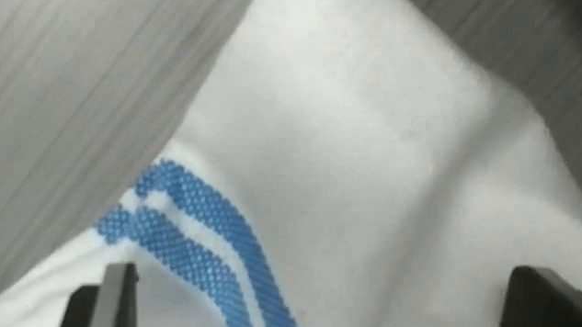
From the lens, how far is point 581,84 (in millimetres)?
181

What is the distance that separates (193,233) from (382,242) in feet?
0.153

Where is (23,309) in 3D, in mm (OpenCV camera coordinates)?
(-70, 38, 168)

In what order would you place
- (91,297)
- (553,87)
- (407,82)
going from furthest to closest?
(553,87) → (407,82) → (91,297)

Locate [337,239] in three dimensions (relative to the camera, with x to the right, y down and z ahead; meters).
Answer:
(0.011, 0.018, 0.164)

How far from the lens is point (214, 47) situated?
0.175m

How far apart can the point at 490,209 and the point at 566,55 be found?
0.043 meters

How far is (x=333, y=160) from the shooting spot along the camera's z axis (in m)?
0.162

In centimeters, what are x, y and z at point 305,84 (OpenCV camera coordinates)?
(0.3, -1.8, 16.2)

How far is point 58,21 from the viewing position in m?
0.171

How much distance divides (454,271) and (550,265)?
2.1cm

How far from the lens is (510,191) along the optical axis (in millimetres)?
171

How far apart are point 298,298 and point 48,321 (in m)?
0.065

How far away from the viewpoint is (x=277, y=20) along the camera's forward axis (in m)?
0.162

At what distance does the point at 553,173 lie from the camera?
0.564 ft

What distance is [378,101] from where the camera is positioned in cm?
16.1

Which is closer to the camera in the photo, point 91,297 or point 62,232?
point 91,297

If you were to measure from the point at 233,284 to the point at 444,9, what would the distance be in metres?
0.086

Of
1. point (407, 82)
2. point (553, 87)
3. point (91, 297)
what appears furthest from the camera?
point (553, 87)

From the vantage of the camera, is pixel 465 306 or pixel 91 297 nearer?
pixel 91 297

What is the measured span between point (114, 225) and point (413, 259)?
0.076 m

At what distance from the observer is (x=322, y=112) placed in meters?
0.162
